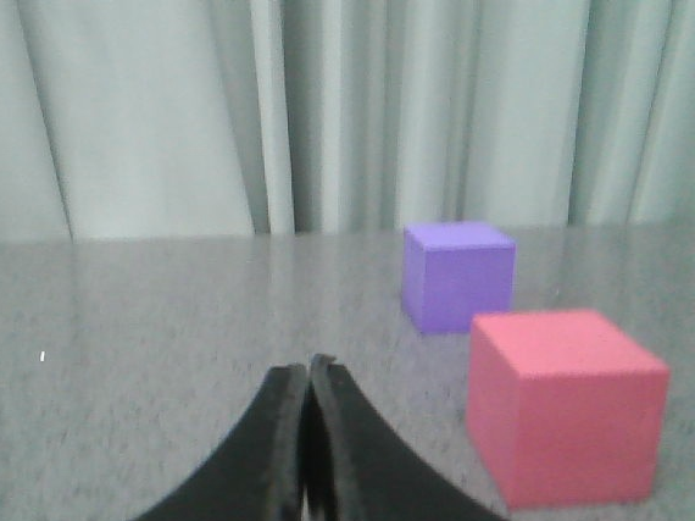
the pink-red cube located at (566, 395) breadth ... 3.4 inches
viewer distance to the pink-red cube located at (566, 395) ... 9.2 inches
